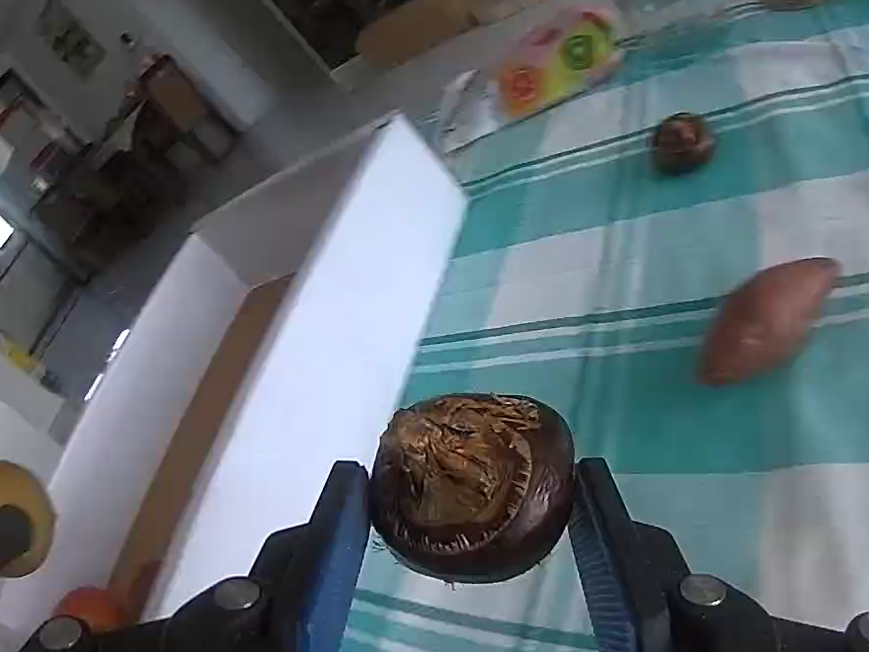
<question>How wide is the mottled red-brown round fruit located at (469, 499), for grasping purposes? Roughly is fine. Use a full sentence.</question>
<answer>The real width of the mottled red-brown round fruit located at (469, 499) is roughly 0.04 metres.</answer>
<question>Which is the more distant of the sweet potato located at (760, 325) and the mottled red-brown round fruit located at (469, 499)? Use a full sentence.</question>
<answer>Of the sweet potato located at (760, 325) and the mottled red-brown round fruit located at (469, 499), the more remote from the camera is the sweet potato.</answer>
